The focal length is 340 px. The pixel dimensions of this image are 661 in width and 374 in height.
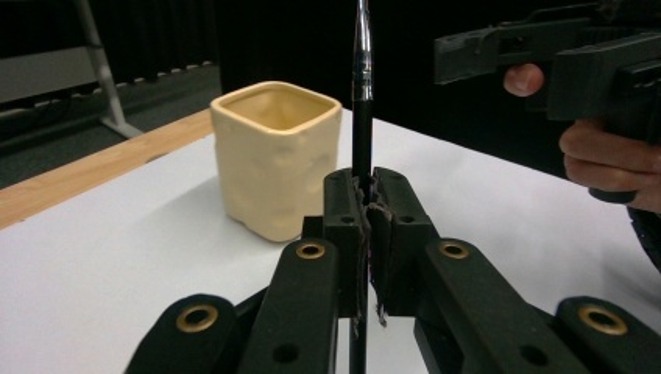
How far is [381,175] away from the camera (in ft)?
0.322

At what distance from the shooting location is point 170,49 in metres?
2.135

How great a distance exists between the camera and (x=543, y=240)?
32.8 centimetres

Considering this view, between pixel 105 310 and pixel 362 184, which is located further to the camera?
pixel 105 310

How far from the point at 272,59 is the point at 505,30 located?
1.106 meters

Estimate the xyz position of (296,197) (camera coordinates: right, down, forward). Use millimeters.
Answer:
(-26, 8, 265)

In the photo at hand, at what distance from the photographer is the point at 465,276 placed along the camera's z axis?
0.064 meters

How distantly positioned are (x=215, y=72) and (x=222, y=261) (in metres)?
2.384

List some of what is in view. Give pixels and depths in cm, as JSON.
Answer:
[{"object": "brush", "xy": [362, 117], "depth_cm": 9.2}]

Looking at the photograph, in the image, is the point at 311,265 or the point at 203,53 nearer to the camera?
the point at 311,265

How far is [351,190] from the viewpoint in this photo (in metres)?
0.091

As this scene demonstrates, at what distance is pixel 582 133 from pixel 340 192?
184 millimetres

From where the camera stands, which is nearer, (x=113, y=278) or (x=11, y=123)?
(x=113, y=278)

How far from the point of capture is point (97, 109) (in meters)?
1.772

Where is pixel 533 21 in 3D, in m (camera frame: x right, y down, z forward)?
(0.122, -0.100, 0.202)

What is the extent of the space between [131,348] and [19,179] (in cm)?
151.1

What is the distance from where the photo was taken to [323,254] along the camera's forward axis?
0.071 meters

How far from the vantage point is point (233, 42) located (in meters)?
1.290
